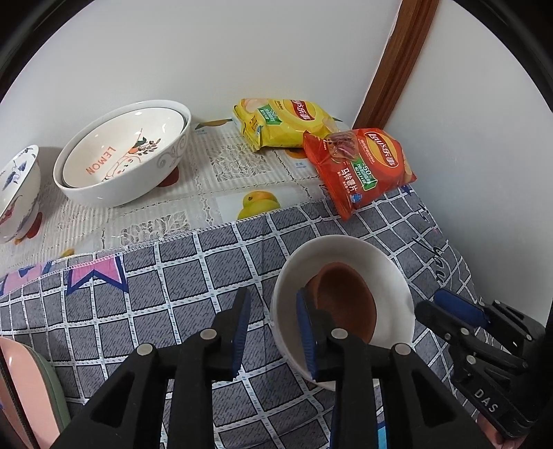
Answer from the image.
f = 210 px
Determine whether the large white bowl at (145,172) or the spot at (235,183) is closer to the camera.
That's the large white bowl at (145,172).
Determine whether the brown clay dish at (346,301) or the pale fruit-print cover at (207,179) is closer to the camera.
That's the brown clay dish.
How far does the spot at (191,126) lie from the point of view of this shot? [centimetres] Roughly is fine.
Estimated at 31 centimetres.
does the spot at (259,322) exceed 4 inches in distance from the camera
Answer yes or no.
Yes
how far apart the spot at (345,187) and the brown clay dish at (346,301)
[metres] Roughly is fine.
It comes to 0.13 metres.
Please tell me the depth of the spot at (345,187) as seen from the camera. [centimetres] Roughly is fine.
Close to 23 centimetres.
